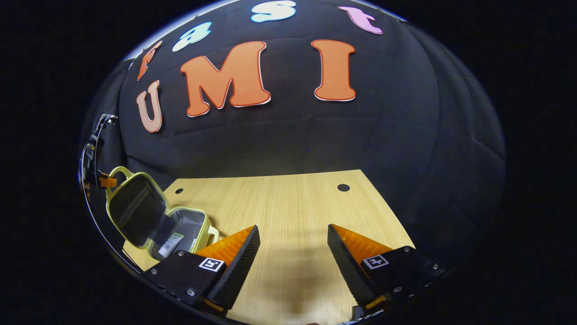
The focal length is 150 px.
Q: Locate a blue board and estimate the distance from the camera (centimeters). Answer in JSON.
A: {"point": null, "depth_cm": null}
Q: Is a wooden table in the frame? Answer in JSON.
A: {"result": true}
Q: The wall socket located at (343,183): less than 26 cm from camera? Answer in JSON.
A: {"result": null}
